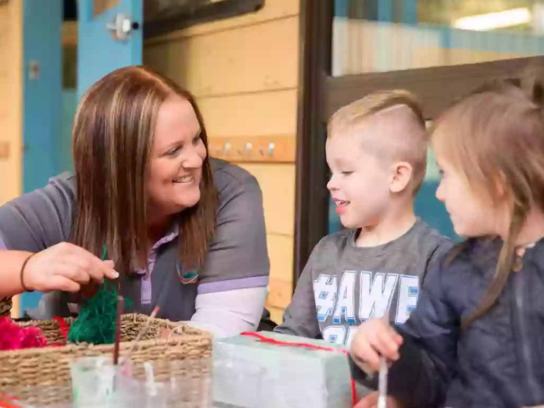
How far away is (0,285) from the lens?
1193 mm

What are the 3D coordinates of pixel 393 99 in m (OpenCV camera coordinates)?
(0.19, -0.16, 1.26)

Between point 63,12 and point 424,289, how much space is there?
126 inches

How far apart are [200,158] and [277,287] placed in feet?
3.32

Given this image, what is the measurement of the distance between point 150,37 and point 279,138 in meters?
0.81

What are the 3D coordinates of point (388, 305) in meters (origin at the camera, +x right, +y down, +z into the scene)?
(0.17, 0.15, 1.16)

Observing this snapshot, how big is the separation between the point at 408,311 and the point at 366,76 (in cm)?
101

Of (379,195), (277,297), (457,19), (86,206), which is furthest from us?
(277,297)

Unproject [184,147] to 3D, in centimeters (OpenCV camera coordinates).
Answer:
(-16, -10, 143)

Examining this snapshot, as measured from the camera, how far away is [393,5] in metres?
2.05

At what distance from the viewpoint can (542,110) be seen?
3.09 ft

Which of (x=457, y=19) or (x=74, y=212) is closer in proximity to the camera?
(x=74, y=212)

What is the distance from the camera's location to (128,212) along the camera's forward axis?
1.41 meters

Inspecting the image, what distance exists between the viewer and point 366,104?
1.25 metres

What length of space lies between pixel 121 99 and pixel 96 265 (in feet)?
1.41

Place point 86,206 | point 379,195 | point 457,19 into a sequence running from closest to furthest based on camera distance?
point 379,195
point 86,206
point 457,19

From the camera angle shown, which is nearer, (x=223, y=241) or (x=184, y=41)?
(x=223, y=241)

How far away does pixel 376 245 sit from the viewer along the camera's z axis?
1229 mm

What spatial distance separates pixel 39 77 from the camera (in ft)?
10.9

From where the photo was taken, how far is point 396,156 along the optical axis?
4.01 ft

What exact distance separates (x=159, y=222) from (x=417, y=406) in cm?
71

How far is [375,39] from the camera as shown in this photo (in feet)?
6.92

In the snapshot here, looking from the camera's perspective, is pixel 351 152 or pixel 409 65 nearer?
pixel 351 152
